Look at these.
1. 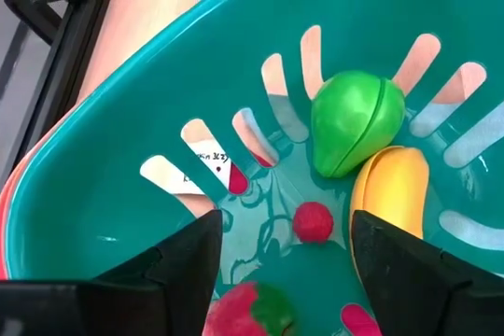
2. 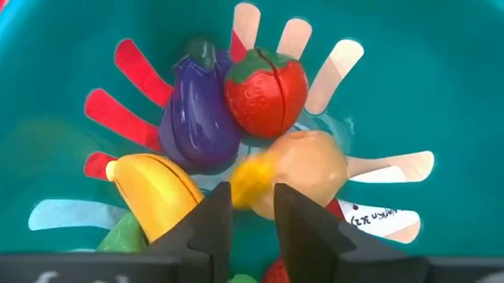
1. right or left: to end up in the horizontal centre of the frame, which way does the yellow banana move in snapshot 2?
right
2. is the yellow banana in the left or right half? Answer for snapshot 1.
right
